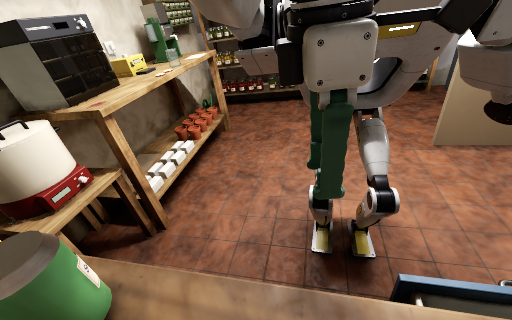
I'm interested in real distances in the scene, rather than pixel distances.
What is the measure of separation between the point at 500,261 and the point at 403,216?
1.339 feet

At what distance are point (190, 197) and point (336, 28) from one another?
1.746 m

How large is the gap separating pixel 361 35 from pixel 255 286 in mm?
253

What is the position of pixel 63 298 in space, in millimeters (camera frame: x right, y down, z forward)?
(-171, 123, 201)

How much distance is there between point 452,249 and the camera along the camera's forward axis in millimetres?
1120

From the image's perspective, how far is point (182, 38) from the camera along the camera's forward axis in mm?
2720

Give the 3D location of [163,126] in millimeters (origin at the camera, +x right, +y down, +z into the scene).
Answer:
(-976, -354, 2390)

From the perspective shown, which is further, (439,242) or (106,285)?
(439,242)

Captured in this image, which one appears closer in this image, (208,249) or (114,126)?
(114,126)

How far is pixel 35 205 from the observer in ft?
3.174

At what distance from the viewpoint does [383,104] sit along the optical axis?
0.853 metres

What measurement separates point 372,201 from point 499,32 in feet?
1.782

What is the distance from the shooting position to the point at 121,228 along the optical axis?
1.597m

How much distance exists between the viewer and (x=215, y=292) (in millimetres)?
251

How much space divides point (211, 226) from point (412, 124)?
6.675 feet

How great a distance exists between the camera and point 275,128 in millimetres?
2507

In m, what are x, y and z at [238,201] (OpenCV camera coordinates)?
(-0.127, 0.300, 1.639)

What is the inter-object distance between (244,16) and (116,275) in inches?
21.15

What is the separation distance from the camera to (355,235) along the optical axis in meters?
1.214

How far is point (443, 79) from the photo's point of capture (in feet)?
8.993

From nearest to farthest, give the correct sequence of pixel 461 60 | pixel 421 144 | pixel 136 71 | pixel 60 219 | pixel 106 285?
1. pixel 106 285
2. pixel 461 60
3. pixel 60 219
4. pixel 136 71
5. pixel 421 144

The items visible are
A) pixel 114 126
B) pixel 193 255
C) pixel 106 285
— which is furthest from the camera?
pixel 193 255

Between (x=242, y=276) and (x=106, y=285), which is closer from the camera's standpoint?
(x=106, y=285)
